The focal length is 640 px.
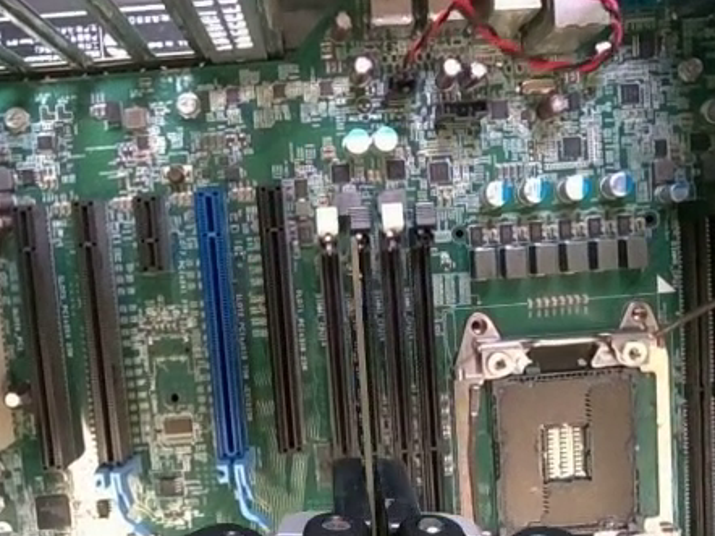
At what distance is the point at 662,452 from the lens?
0.753 ft

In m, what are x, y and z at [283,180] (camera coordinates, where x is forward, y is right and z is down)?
(0.219, -0.025, -0.030)

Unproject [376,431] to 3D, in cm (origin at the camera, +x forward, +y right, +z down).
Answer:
(22.1, 0.6, 5.7)

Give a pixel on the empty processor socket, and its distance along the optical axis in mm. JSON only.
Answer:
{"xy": [563, 449], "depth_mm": 227}

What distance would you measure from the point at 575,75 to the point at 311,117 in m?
0.09

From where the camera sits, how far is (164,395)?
0.718 feet

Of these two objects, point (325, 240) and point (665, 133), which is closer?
point (325, 240)

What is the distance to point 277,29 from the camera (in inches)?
8.03

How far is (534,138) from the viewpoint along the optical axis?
0.738ft

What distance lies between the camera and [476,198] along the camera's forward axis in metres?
0.22

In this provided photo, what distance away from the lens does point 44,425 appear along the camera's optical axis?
0.675 feet

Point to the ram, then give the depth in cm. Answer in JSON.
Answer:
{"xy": [364, 394], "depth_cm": 21.3}

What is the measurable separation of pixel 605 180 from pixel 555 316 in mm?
49

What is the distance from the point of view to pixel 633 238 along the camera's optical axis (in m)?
0.22

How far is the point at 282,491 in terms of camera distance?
222mm

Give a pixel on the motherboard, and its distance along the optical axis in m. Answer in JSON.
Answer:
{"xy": [177, 149], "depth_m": 0.217}

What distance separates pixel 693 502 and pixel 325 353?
14.4cm

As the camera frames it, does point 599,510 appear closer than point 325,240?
No

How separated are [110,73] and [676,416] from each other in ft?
0.76
